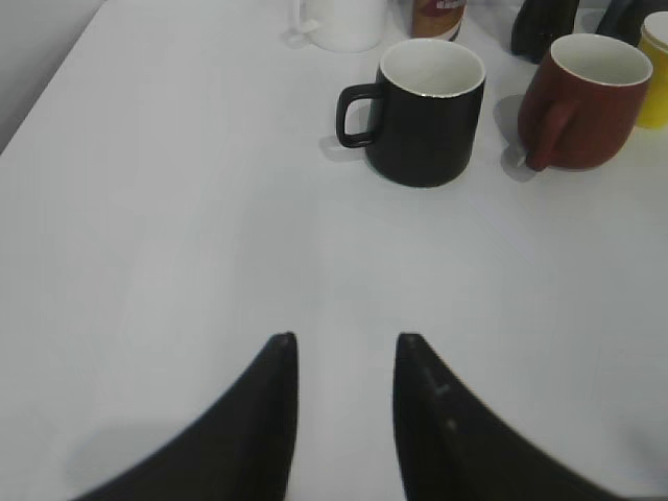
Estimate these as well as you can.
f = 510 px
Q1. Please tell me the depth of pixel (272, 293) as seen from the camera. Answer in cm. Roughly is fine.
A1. 34

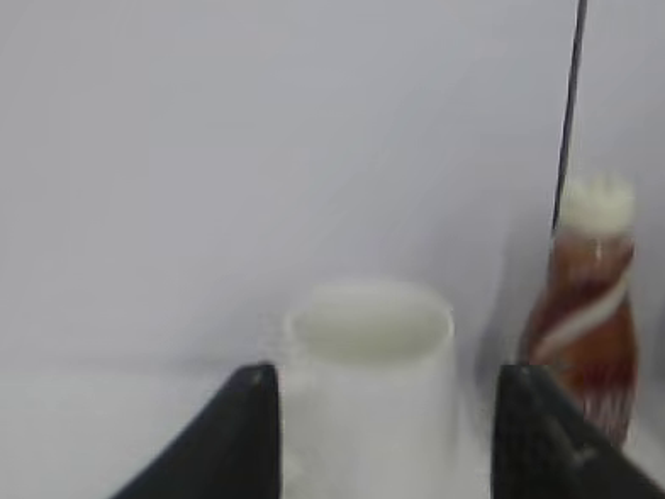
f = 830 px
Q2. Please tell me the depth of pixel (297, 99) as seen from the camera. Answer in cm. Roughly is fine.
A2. 44

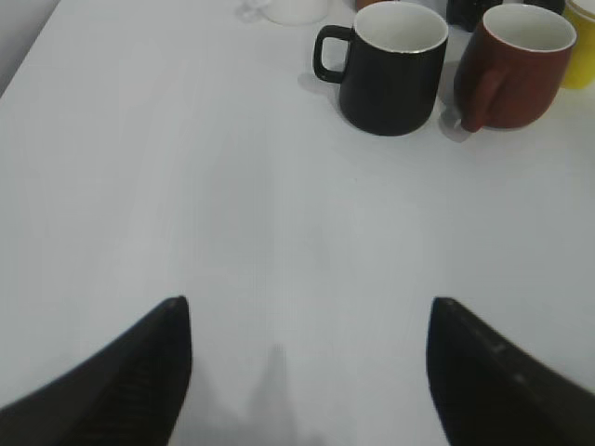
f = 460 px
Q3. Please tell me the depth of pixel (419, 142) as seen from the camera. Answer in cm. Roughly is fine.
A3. 41

